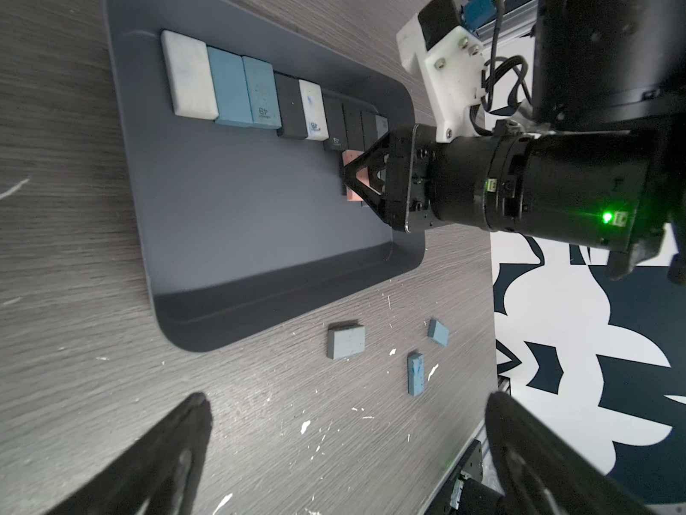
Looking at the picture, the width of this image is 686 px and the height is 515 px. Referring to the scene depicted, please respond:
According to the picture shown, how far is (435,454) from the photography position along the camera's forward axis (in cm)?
43.5

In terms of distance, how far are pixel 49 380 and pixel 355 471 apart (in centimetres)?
27.3

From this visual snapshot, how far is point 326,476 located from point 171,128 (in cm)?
30.1

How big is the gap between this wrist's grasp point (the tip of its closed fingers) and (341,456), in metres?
0.238

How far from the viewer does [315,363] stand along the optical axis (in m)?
0.268

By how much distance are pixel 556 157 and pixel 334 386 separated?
247 millimetres

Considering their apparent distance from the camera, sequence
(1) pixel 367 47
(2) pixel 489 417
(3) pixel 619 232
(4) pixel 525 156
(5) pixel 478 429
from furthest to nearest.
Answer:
(5) pixel 478 429, (1) pixel 367 47, (4) pixel 525 156, (3) pixel 619 232, (2) pixel 489 417

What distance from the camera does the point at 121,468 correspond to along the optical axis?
0.213 ft

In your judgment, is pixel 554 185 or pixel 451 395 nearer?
pixel 554 185

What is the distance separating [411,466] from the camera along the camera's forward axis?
1.271 ft

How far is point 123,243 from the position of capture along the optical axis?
163 mm

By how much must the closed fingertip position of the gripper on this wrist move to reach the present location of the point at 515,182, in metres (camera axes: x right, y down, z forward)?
(0.088, -0.084, 0.049)

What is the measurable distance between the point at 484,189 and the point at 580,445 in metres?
0.755

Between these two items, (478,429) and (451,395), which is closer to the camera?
(451,395)

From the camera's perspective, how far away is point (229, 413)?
0.684ft

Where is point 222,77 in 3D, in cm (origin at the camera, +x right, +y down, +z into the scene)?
(-8.1, -11.3, 18.9)

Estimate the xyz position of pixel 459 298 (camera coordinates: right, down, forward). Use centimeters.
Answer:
(20.6, 6.7, 50.9)

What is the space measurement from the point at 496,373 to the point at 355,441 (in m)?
0.480

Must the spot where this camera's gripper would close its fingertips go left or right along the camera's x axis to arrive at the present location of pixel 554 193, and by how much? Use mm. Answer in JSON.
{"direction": "right", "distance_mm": 100}

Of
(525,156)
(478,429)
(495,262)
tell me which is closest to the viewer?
(525,156)

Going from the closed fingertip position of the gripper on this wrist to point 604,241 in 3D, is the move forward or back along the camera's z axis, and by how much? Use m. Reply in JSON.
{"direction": "forward", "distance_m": 0.031}

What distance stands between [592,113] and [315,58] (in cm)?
19.2

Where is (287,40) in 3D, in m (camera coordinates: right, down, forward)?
(-0.040, -0.145, 0.200)

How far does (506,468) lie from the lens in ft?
0.280

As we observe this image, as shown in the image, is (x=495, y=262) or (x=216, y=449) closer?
(x=216, y=449)

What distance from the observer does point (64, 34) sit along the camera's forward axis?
143 mm

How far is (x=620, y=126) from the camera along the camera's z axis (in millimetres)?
109
